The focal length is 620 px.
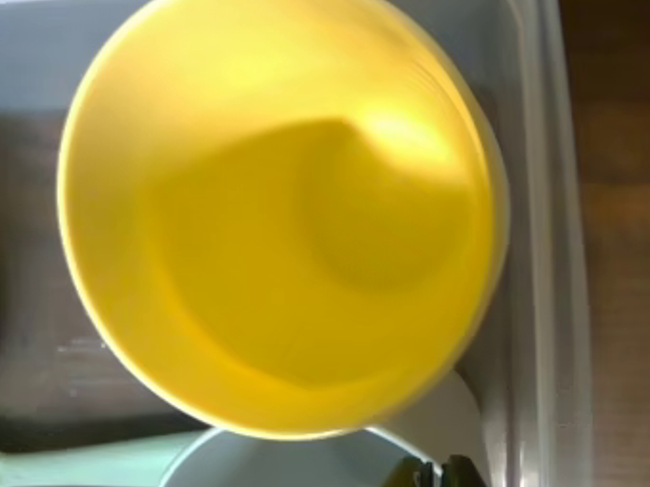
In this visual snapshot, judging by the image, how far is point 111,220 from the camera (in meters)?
0.12

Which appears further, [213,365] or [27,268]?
[27,268]

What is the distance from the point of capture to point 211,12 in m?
0.12

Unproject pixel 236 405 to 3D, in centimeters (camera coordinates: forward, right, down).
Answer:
(11.9, -1.6, 3.1)

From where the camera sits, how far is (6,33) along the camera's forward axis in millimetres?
243

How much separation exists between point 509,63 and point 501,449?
12.6 cm

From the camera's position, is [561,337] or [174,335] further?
[561,337]

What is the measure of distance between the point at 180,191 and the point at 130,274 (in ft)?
0.07

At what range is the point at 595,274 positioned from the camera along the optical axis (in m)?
0.19

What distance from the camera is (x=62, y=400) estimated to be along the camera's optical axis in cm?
24.8

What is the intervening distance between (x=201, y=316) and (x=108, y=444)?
0.14 meters

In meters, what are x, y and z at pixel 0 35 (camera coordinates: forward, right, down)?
(0.244, -0.112, -0.073)

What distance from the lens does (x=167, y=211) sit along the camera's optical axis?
0.13 meters

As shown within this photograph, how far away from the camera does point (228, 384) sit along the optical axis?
12.3cm

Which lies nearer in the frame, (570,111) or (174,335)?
(174,335)

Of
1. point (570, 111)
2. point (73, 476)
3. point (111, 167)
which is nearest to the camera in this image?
point (111, 167)

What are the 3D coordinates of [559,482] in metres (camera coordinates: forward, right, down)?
(0.194, 0.078, 0.080)

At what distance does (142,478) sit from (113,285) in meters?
0.14

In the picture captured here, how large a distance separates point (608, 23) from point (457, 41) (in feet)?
0.15

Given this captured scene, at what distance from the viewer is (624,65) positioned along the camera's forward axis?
0.599 ft

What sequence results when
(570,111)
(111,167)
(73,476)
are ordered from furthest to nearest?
1. (73,476)
2. (570,111)
3. (111,167)

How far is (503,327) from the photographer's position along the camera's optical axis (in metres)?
0.20

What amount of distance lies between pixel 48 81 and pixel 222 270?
0.14 m
